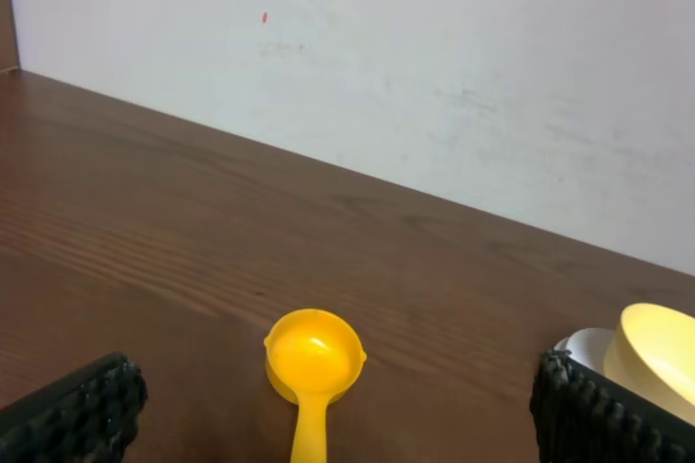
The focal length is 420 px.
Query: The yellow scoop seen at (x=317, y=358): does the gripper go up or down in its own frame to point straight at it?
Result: down
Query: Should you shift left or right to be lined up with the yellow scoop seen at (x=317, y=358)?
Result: left
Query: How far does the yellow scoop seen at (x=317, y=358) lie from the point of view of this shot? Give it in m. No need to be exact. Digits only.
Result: 0.30
